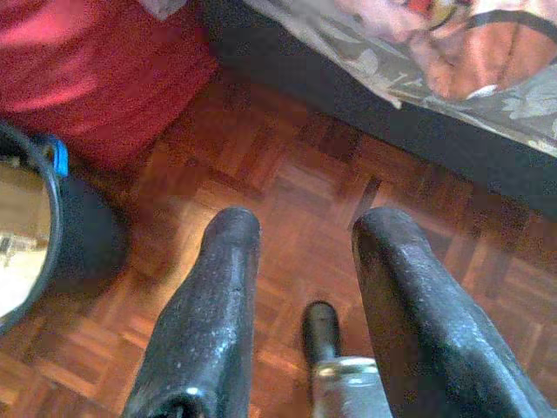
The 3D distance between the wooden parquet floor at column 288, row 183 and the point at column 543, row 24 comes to 46.3 cm.
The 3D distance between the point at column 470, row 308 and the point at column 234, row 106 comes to 71.7 cm.
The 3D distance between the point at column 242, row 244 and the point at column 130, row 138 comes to 61.9 cm.
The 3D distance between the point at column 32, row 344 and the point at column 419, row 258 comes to 81.4 cm.
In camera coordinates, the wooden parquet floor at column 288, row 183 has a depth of 70.2 cm.
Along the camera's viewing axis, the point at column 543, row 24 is 30.9 cm out.
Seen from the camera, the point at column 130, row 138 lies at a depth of 62.6 cm.
